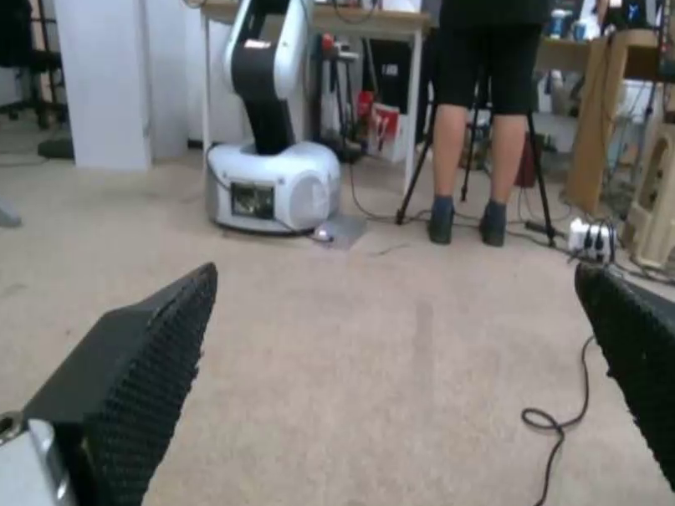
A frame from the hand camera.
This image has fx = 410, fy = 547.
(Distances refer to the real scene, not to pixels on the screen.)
A straight line from the spot at column 381, row 358 to the spot at column 75, row 174 would be 2.0 metres long.
A straight line from the spot at column 565, row 60 to the spot at column 517, row 75 would be 1.1 metres long.
A straight line from the spot at column 397, row 480 to the spot at column 381, row 121 would be 2.5 metres long.
The spot at column 348, row 287 has a depth from the camera of 1.3 metres.
Between the spot at column 397, row 480 and the spot at column 75, row 174, the one closer to the camera is the spot at column 397, row 480.
